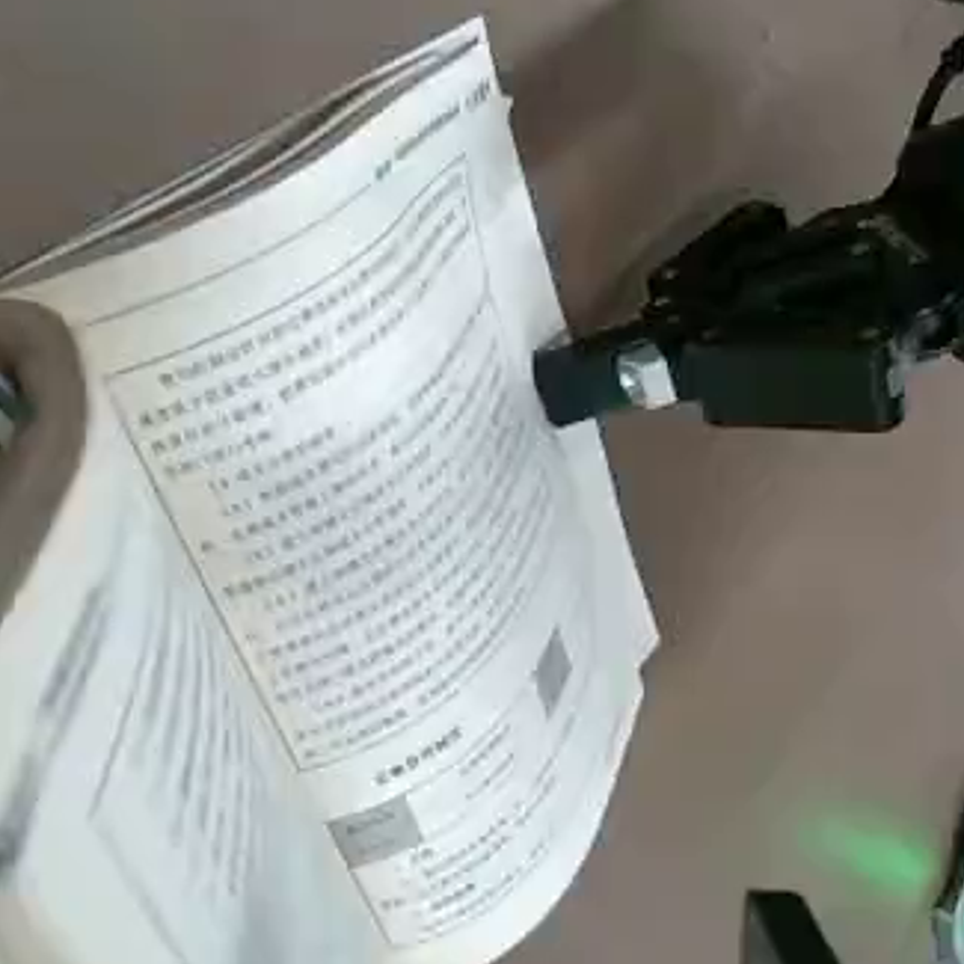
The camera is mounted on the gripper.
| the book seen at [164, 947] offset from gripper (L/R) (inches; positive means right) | -1 |
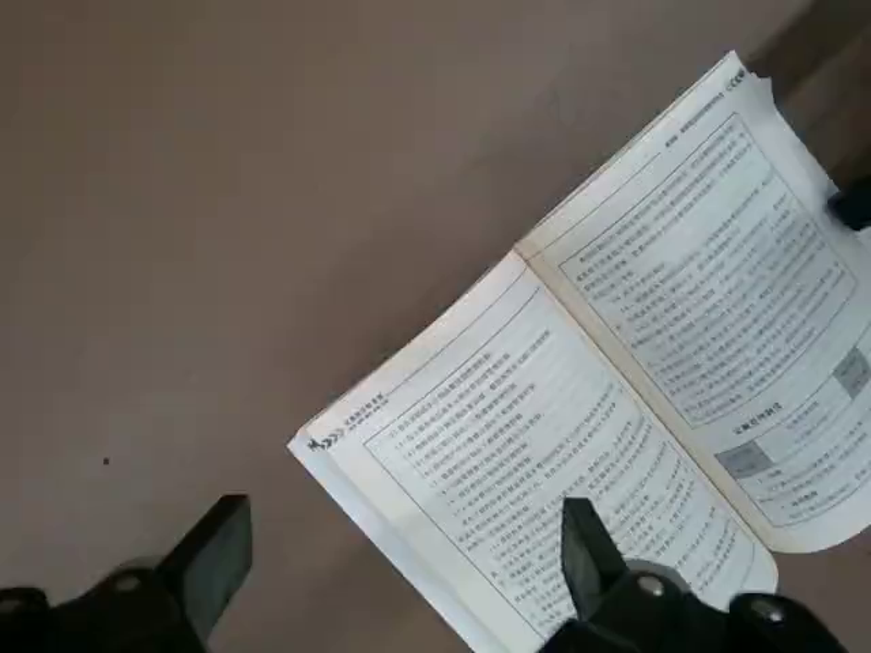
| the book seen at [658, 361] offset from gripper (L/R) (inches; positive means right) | 5 |
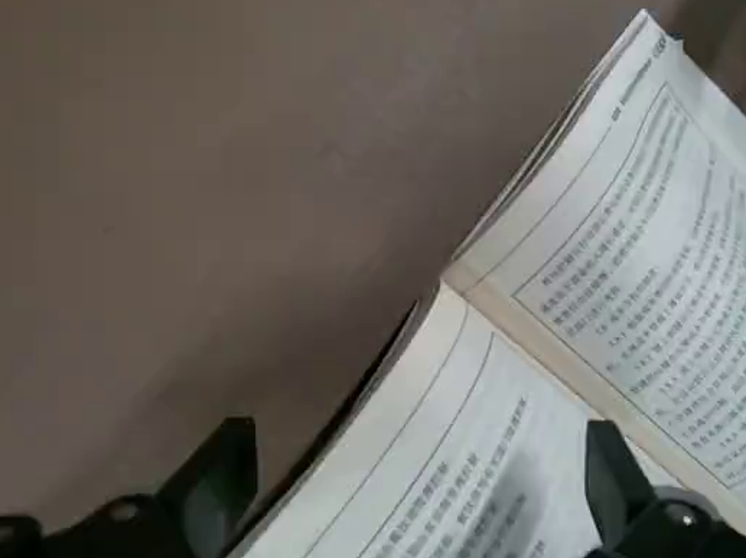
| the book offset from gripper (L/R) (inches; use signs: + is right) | 3 |
